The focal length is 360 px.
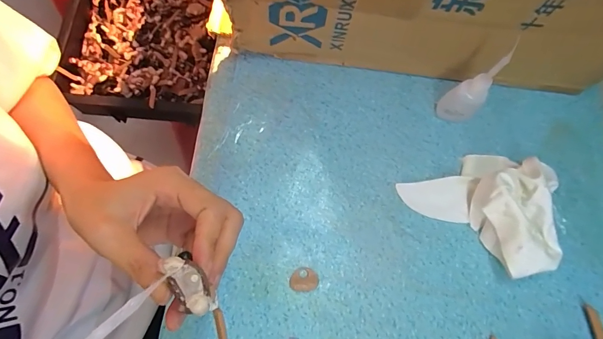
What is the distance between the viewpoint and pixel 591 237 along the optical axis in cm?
33.7

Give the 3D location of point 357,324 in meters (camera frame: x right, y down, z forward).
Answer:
(0.047, 0.131, 0.304)

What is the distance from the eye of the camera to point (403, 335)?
304 millimetres

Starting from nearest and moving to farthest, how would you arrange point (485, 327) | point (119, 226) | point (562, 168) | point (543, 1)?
1. point (119, 226)
2. point (543, 1)
3. point (485, 327)
4. point (562, 168)

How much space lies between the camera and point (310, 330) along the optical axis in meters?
0.30

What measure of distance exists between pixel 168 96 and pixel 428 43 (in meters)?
0.44

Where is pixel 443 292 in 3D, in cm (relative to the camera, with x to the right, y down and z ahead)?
(12.5, 10.8, 31.6)

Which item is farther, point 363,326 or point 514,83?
point 514,83

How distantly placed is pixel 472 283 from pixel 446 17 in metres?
0.23

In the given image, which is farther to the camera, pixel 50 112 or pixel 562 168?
pixel 562 168

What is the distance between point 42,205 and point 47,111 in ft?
0.28

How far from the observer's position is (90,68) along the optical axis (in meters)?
0.61

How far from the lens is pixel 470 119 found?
1.205ft

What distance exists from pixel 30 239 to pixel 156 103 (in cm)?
34.5

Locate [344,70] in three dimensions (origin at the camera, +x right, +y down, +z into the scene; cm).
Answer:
(4.5, -10.4, 37.8)

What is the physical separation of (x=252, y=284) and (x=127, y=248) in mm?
131

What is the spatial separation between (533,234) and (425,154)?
113 mm

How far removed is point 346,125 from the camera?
0.36m

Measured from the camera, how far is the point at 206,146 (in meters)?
0.34

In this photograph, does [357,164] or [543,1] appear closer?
[543,1]

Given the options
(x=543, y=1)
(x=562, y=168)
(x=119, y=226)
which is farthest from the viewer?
(x=562, y=168)

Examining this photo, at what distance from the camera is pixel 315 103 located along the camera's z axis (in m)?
0.36

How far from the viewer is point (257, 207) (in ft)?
1.07
